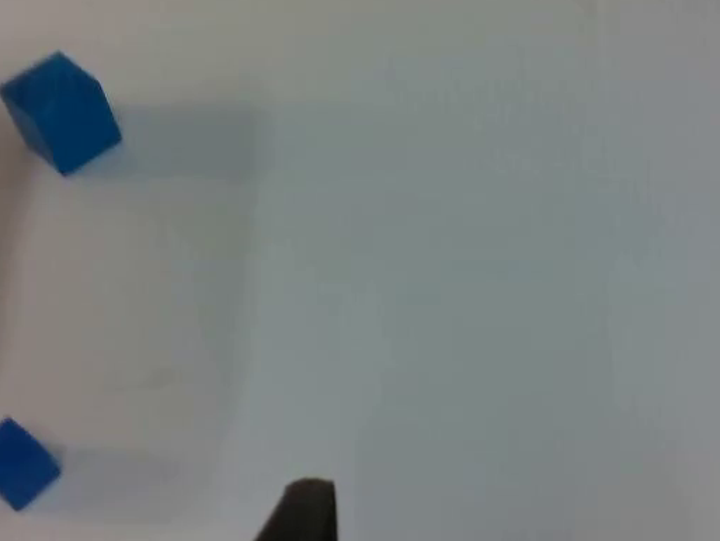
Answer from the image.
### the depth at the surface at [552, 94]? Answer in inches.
23.8 inches

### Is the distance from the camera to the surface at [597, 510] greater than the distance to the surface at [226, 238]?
no

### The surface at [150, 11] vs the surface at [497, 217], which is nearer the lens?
the surface at [497, 217]

